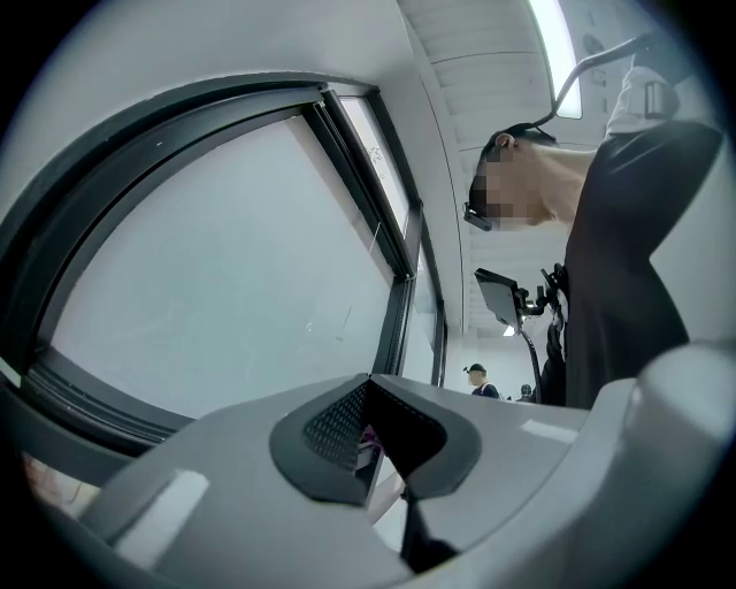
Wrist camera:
Are the camera and the spot at pixel <253, 251> separated by more than 50cm? Return JSON. Answer: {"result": false}
For my depth test, please say which of the spot at pixel <451, 379> and the spot at pixel <250, 369> is the farther object. Return JSON. Answer: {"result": "spot at pixel <451, 379>"}
What's the camera's distance to the spot at pixel <257, 338>, in centimeters? Return JSON. Answer: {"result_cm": 30.4}
farther from camera: the spot at pixel <524, 366> or the spot at pixel <255, 346>? Return JSON. Answer: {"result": "spot at pixel <524, 366>"}
